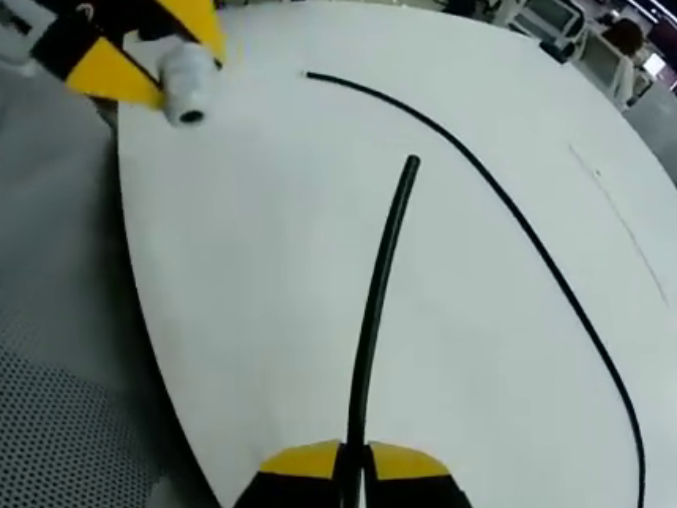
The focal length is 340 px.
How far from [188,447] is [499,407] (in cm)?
21.0

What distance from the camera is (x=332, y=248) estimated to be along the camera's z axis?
234 millimetres

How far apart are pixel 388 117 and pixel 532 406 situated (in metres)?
0.30

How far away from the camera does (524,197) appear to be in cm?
31.0

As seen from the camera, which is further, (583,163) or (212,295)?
(583,163)

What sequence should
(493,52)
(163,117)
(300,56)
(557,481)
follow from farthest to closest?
(493,52) > (300,56) > (163,117) > (557,481)

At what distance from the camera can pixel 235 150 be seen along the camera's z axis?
0.27 m

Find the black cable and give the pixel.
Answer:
[377, 286]

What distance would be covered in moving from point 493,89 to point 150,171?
1.535ft

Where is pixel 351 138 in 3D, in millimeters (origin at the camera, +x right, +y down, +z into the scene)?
(10, -108, 296)

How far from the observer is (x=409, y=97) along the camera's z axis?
1.163ft

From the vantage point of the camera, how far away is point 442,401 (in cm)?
19.3

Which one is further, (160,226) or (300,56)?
(300,56)

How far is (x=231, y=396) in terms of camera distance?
0.17m

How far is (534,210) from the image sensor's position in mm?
304

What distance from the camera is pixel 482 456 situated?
0.578 ft

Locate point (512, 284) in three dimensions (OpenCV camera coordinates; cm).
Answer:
(14.4, 2.3, 25.0)

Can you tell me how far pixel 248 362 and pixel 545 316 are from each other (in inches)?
9.34
